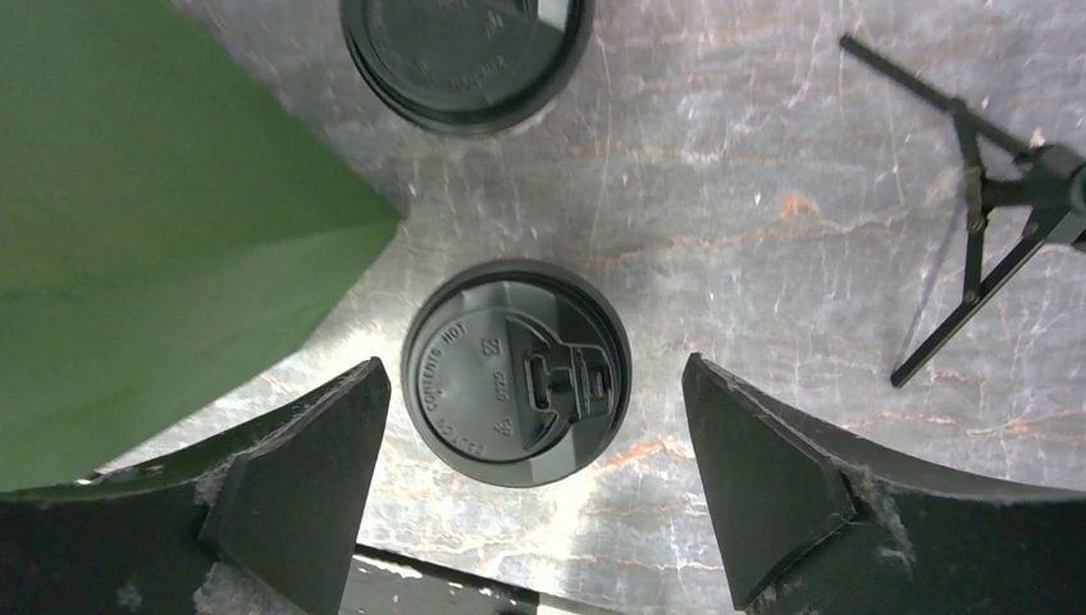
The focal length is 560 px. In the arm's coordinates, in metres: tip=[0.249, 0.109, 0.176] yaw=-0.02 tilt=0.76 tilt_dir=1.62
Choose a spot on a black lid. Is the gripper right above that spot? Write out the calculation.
Black lid: pixel (514, 368)
Spot straight below the gripper: (545, 337)
Offset right in the image: about -0.012 m
Offset up in the image: about -0.011 m
Image right, in the arm's axes = (cos(yaw), sin(yaw)) = (cos(-0.02), sin(-0.02)) = (1.000, -0.020)
Image up, in the arm's axes = (-sin(yaw), cos(yaw)) = (0.020, 1.000)
Move = offset right * image right + offset up * image up = -0.012 * (1.000, -0.020) + (-0.011) * (0.020, 1.000) = (-0.012, -0.011) m
Goal = tip + move = (0.249, 0.109) + (-0.012, -0.011) = (0.237, 0.098) m
Distance to move = sqrt((-0.012)^2 + (-0.011)^2) = 0.016 m
Lined up (within 0.02 m)? 0.016 < 0.02, so yes
